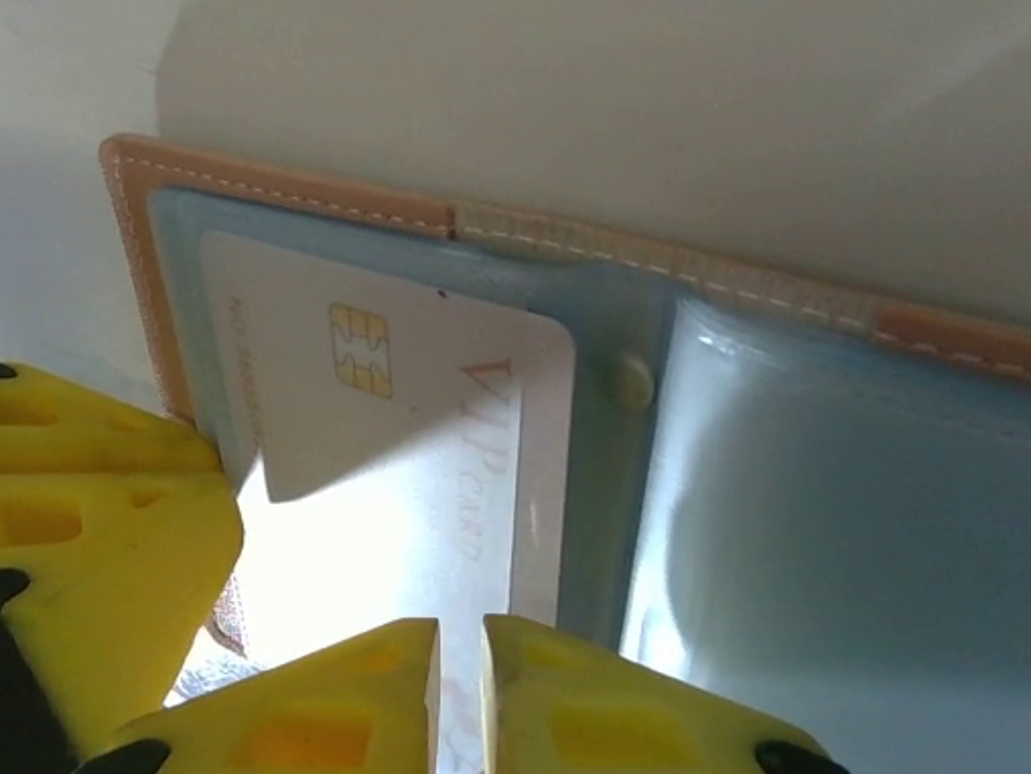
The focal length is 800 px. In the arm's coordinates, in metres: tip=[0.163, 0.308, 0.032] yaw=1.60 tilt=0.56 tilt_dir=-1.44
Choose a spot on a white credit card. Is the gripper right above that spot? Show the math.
White credit card: at (402, 407)
Where the gripper would land: (504, 602)
Gap right in the picture: about -0.015 m
Gap up in the picture: about 0.024 m
Picture right, in the arm's axes = (cos(yaw), sin(yaw)) = (cos(1.60), sin(1.60)) = (-0.029, 1.000)
Picture up, in the arm's axes = (-sin(yaw), cos(yaw)) = (-1.000, -0.029)
Move = gap right * picture right + gap up * picture up = -0.015 * (-0.029, 1.000) + 0.024 * (-1.000, -0.029) = (-0.024, -0.016) m
Goal = tip + move = (0.163, 0.308) + (-0.024, -0.016) = (0.139, 0.292) m
Length of the move = sqrt((-0.024)^2 + (-0.016)^2) = 0.029 m
Lined up (within 0.02 m)? 0.029 >= 0.02, so no
